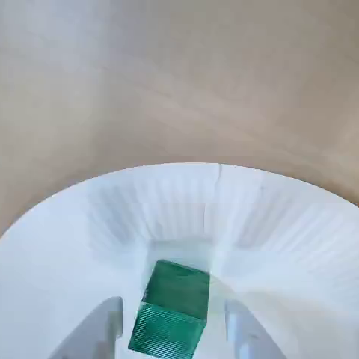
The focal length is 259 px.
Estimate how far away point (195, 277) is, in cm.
10.1
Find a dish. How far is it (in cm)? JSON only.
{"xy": [301, 239], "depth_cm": 9.3}
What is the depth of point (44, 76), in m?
0.082
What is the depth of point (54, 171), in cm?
9.7
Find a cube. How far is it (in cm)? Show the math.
Location: (170, 309)
Opposite edges: (142, 303), (206, 321)
Apparent size = √((206 − 142)² + (321 − 303)²) = 66 px
True size ≈ 2.2 cm
Distance from the camera = focal length × true size / apparent size = 259 × 2.2 / 66 = 8.6 cm
